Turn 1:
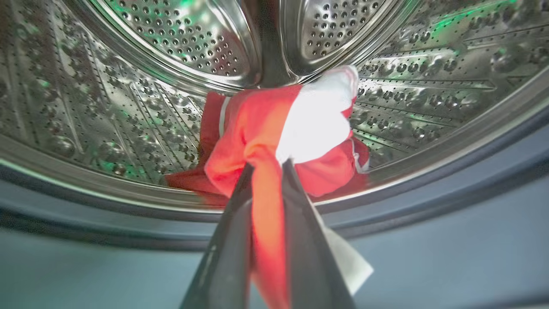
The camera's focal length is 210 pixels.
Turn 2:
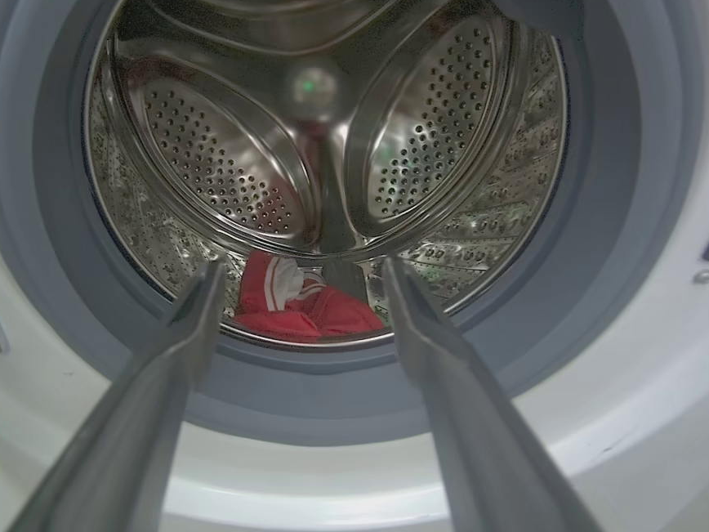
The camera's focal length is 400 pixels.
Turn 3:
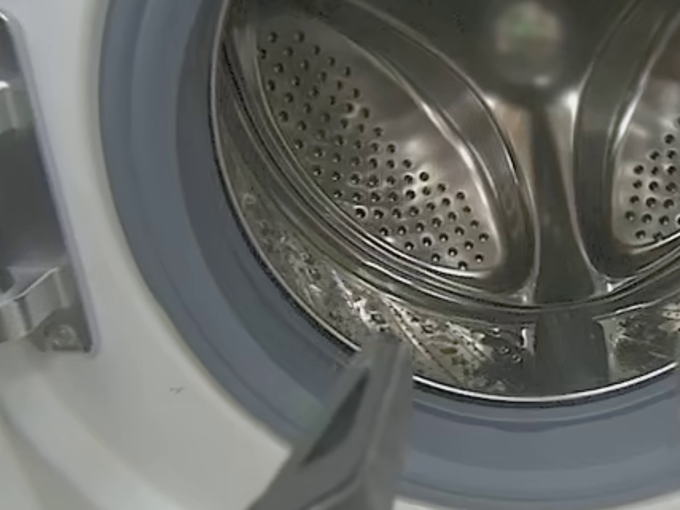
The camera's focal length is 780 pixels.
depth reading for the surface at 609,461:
0.358 meters
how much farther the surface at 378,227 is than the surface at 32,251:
0.413 meters
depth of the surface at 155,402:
0.396 meters
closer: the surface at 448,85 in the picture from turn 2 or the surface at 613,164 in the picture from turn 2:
the surface at 613,164 in the picture from turn 2
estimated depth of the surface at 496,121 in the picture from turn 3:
0.719 meters
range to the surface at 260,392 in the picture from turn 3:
0.382 meters
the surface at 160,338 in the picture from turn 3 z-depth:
0.381 meters
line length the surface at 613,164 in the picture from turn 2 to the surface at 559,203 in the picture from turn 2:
0.055 meters
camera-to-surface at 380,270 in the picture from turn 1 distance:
0.144 meters
